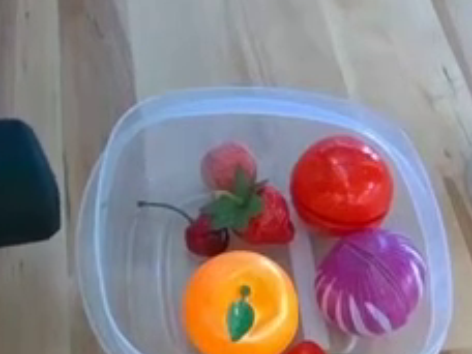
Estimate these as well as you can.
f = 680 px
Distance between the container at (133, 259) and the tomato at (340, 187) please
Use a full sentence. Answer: The actual distance between the container at (133, 259) and the tomato at (340, 187) is close to 0.113 meters.
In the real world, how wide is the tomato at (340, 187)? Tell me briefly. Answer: The estimated width of the tomato at (340, 187) is 0.052 meters.
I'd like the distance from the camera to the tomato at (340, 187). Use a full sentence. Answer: The range from the camera to the tomato at (340, 187) is 0.336 meters.
